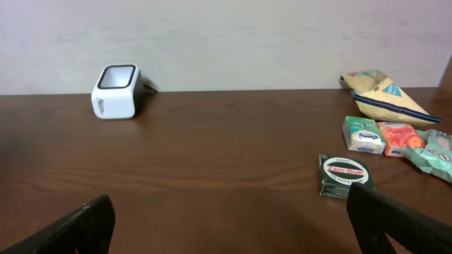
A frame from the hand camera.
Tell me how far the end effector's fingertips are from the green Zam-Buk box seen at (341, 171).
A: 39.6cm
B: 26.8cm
B

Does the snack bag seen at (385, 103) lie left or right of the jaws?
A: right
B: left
A

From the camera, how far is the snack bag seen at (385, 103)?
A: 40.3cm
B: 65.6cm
A

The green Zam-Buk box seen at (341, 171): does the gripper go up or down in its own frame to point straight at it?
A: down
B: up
A

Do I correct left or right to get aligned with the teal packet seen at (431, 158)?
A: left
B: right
B

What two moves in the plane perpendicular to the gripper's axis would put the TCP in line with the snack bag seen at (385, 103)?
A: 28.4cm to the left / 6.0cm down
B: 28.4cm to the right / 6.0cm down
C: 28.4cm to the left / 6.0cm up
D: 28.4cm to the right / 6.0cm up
B

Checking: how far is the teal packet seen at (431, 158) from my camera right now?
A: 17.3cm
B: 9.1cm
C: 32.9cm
C

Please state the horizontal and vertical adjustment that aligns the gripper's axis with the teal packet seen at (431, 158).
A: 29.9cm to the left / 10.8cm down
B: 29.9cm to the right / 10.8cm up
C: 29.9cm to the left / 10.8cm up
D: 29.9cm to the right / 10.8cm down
D

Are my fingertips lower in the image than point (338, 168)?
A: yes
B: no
A

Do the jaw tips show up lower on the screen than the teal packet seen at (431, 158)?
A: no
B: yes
B

